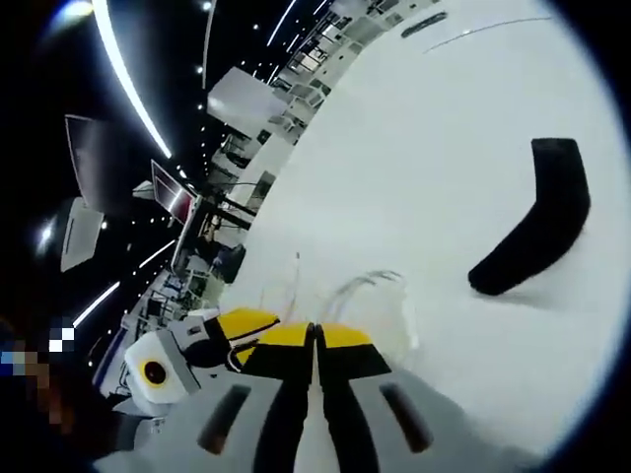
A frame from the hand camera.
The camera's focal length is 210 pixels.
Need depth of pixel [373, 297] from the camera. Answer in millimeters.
124 mm
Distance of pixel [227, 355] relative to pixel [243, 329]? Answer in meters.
0.039 m
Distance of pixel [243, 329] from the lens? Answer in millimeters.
137 mm
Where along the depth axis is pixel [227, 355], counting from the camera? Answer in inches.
5.7 in
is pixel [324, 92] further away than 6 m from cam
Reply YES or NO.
NO
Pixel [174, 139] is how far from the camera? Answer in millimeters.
3579 mm
